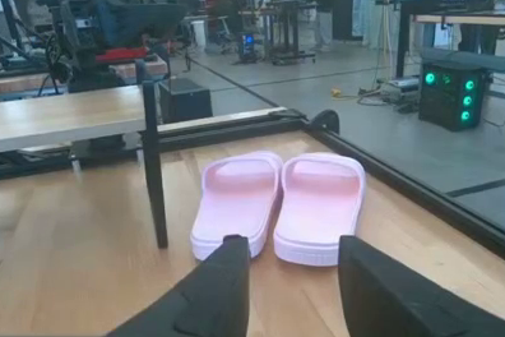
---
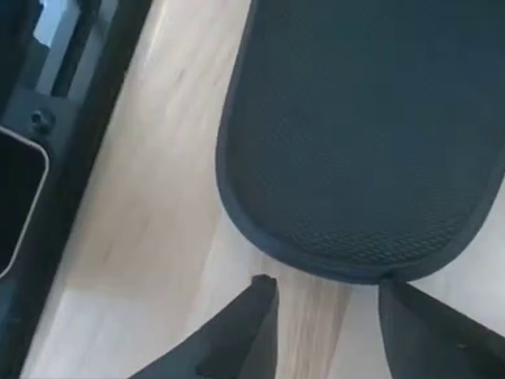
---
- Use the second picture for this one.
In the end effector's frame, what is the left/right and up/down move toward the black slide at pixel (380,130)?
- Right by 1.3 cm, up by 4.2 cm
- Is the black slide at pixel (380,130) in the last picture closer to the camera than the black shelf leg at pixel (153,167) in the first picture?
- Yep
